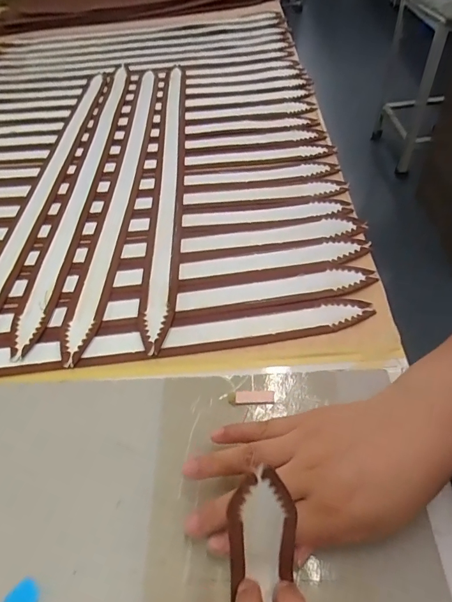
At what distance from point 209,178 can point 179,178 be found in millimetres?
36

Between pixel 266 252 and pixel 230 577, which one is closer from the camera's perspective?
pixel 230 577

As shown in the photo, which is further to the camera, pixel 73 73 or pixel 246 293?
pixel 73 73

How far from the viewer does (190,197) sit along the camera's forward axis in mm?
488

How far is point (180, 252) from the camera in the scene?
0.43 meters

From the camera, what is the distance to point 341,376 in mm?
336

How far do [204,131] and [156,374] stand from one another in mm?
373

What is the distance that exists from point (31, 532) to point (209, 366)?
16.5 centimetres

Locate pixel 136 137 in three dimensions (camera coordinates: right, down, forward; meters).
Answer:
(-0.120, -0.220, 0.571)

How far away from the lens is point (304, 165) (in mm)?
510

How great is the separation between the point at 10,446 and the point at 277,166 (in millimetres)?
403

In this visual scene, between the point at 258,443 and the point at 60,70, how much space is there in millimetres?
775

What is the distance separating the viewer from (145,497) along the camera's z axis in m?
0.29

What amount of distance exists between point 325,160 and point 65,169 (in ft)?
1.07

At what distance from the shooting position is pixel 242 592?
0.785ft

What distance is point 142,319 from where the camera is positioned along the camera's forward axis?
1.228 ft

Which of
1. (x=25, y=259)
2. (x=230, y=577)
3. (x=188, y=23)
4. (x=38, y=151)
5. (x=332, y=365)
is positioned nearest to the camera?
(x=230, y=577)

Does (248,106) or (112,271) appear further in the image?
(248,106)

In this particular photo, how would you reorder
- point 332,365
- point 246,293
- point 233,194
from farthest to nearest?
point 233,194
point 246,293
point 332,365

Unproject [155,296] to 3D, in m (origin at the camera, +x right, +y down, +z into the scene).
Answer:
(-0.065, -0.004, 0.388)

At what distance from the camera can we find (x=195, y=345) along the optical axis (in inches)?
14.12

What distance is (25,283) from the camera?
1.362 feet

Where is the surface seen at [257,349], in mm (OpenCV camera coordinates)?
(26, 40, 354)
